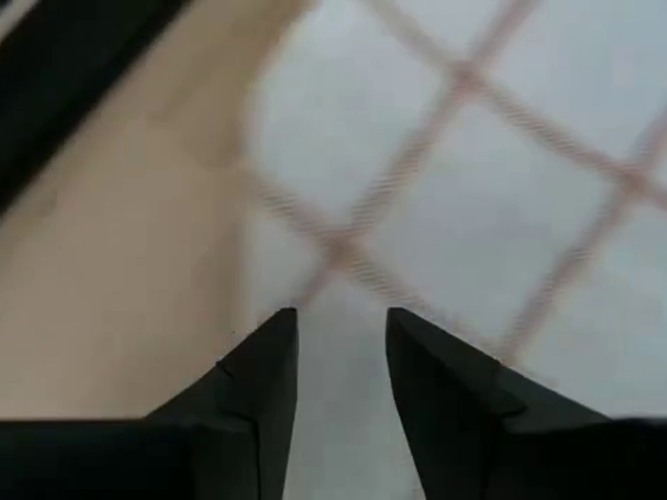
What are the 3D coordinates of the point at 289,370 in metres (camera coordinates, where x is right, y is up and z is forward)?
(-0.008, -0.022, 0.083)

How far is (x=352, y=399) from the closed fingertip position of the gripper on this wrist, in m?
0.027

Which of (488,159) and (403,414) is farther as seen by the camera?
(488,159)

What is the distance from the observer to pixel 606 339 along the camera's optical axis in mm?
133

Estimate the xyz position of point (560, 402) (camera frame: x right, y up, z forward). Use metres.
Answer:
(0.032, -0.022, 0.065)

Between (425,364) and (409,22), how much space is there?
0.111 m

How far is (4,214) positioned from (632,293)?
187 millimetres

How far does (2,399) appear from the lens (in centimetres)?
12.0

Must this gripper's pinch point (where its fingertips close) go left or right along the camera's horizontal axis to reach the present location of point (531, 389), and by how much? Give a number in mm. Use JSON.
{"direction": "right", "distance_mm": 26}

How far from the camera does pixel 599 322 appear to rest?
0.438 ft

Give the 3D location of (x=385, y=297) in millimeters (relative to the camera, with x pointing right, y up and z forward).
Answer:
(15, -14, 130)

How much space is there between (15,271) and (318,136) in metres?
0.098

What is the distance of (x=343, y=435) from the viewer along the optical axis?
124 millimetres

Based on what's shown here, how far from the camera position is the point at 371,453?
0.407ft

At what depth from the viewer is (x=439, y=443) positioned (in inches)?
3.04

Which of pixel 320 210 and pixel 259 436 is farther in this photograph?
pixel 320 210

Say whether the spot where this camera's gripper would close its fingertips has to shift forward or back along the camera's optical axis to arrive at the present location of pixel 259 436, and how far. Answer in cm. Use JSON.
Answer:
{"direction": "back", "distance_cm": 5.2}

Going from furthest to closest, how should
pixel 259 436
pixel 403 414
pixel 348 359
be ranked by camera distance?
pixel 348 359
pixel 403 414
pixel 259 436

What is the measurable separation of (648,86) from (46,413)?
20.4 cm

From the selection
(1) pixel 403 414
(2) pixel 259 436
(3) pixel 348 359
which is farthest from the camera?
(3) pixel 348 359

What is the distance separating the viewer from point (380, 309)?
129 mm

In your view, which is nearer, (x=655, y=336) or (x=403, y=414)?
(x=403, y=414)

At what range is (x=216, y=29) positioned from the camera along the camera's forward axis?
143 mm

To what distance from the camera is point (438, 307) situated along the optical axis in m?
0.131

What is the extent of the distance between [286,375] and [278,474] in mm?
17

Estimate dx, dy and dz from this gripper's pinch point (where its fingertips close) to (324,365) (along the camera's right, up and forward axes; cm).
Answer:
(-0.6, -1.2, 1.6)

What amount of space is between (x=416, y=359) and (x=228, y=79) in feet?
0.341
